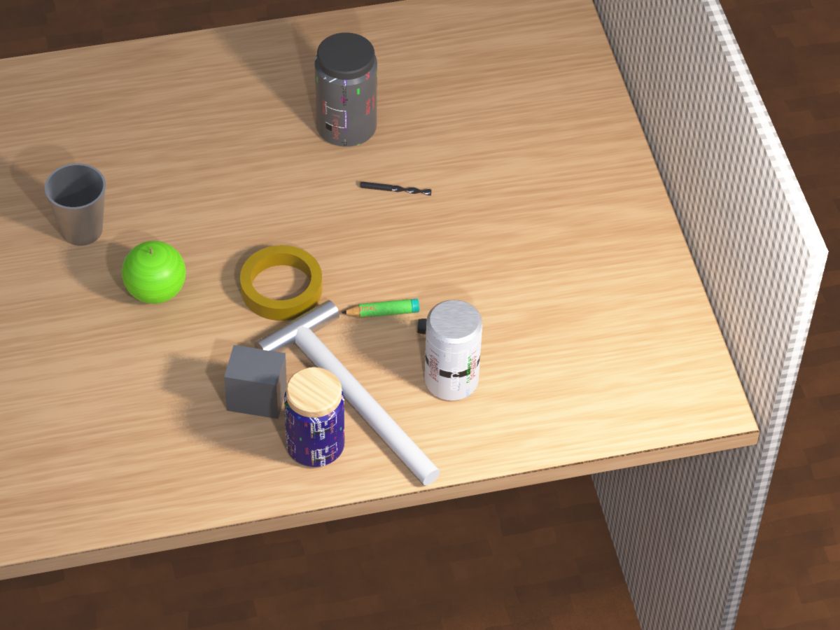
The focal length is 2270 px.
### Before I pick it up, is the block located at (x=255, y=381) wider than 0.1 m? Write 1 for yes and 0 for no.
0

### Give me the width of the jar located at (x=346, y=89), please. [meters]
about 0.08 m

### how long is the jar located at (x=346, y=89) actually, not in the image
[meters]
about 0.15 m

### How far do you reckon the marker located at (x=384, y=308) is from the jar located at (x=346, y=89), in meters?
about 0.30 m

